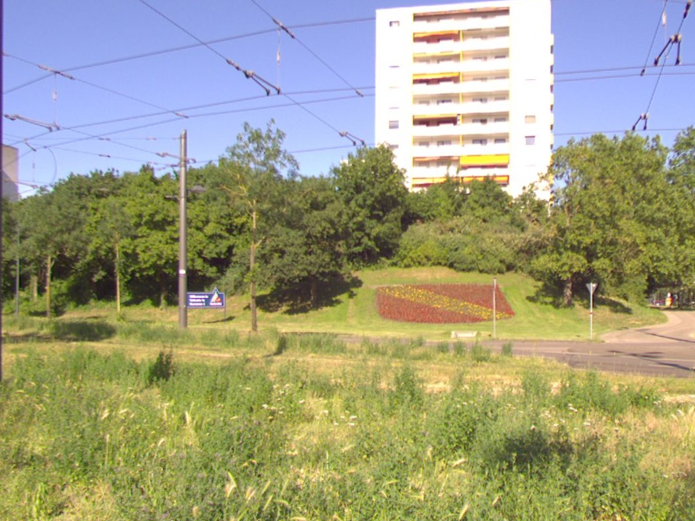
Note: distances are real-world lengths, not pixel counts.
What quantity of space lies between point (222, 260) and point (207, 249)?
1.46 m

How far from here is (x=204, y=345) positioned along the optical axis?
21.6m

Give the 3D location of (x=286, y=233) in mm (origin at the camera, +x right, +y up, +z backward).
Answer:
(-3839, 1655, -45306)

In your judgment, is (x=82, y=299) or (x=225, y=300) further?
(x=82, y=299)

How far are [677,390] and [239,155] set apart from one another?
18.5 metres

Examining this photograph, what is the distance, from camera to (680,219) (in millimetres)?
67462

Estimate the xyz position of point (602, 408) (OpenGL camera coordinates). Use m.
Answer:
(3.19, -1.80, -8.33)

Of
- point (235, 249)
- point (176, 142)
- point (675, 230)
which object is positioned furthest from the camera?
point (675, 230)

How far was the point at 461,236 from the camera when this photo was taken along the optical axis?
54521mm

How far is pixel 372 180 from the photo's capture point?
2099 inches

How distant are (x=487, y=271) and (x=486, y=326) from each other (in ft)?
37.9

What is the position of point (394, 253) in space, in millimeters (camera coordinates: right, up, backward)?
(3720, 477, -54009)

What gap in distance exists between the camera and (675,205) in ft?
219

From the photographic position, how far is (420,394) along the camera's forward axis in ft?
27.8

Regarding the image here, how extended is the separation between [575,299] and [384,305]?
46.5 feet

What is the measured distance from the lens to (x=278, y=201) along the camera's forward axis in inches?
977

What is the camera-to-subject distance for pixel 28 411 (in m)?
7.55

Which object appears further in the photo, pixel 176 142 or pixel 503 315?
pixel 503 315

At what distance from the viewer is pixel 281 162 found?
978 inches

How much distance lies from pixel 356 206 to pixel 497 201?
53.3 feet

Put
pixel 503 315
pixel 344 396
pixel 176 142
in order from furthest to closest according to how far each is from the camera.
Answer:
pixel 503 315
pixel 176 142
pixel 344 396

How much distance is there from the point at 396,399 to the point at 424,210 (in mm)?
48950

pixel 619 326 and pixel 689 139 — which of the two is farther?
pixel 689 139
